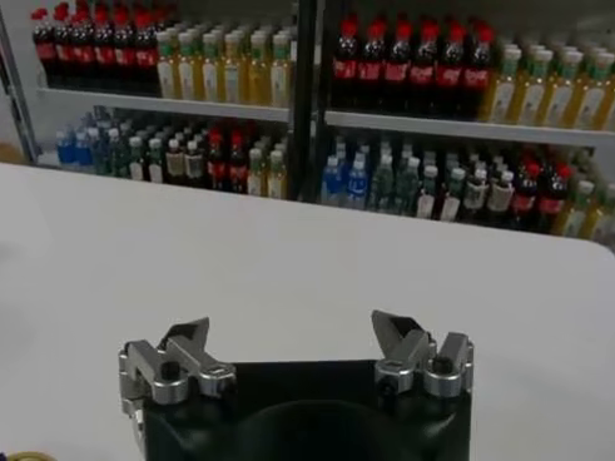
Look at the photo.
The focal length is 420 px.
- foreground pick, point (x=330, y=98) vs point (x=33, y=295): point (x=33, y=295)
- point (x=505, y=137) distance to camera: 1.178 meters
- 3D distance between point (x=330, y=98) and point (x=144, y=153): 0.681 meters
- proximity winner point (x=90, y=343) vs point (x=144, y=153): point (x=90, y=343)
- camera depth of point (x=427, y=69): 1.162 meters
